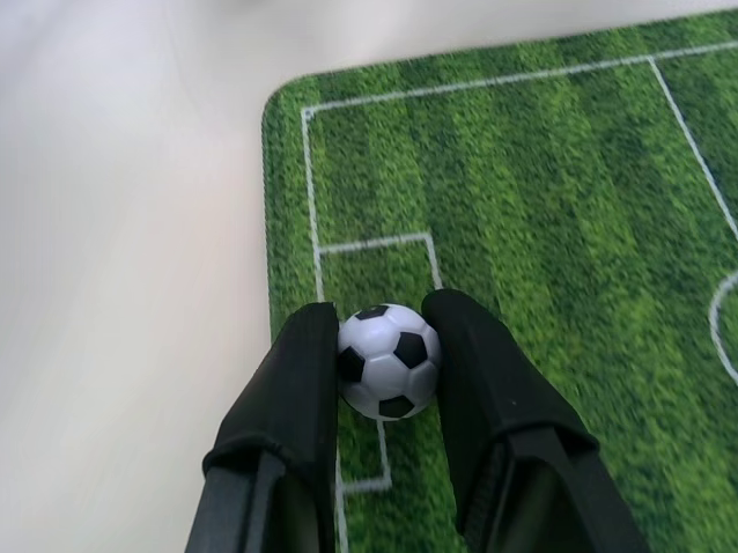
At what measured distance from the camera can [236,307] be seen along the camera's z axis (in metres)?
0.123

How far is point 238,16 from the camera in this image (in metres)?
0.162

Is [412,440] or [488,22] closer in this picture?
[412,440]

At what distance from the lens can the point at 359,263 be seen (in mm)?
122

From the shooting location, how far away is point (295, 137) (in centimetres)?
13.8

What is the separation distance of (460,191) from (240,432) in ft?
0.295

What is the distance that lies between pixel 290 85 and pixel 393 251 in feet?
0.222

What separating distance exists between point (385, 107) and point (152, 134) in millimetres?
76

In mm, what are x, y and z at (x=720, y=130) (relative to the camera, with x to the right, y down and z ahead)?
(97, -40, 125)

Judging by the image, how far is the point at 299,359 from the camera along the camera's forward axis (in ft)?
0.246

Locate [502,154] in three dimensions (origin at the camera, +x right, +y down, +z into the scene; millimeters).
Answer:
(38, -35, 129)

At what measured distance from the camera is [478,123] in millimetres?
133

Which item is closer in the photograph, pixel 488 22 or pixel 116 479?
pixel 116 479

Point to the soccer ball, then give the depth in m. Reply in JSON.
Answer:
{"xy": [390, 359], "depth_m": 0.081}

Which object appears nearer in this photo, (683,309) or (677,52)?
(683,309)

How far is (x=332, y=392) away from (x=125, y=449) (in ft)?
0.236

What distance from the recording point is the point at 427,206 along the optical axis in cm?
12.6

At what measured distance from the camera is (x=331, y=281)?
121mm
